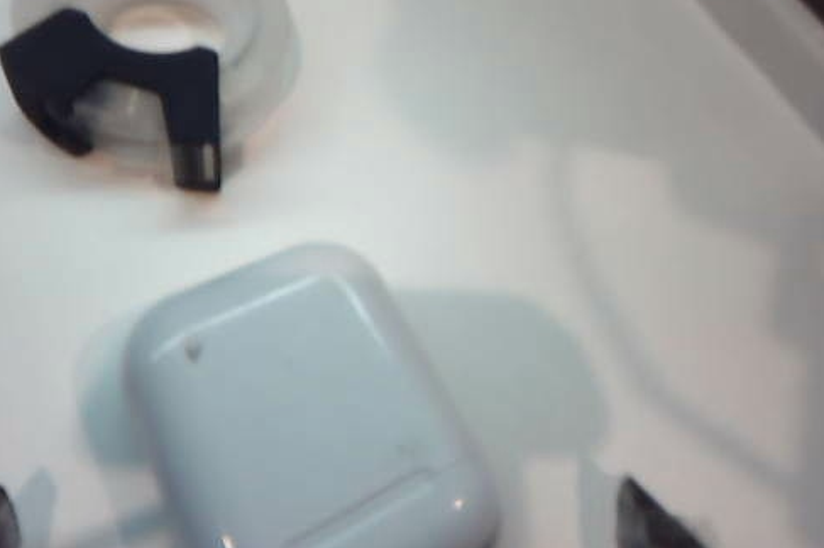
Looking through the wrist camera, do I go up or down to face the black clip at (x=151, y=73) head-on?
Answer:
Up
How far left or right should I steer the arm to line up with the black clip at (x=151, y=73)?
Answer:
Left: 3.2 cm
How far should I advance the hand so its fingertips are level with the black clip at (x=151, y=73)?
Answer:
6.0 cm
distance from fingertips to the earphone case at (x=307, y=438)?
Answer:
1.1 cm
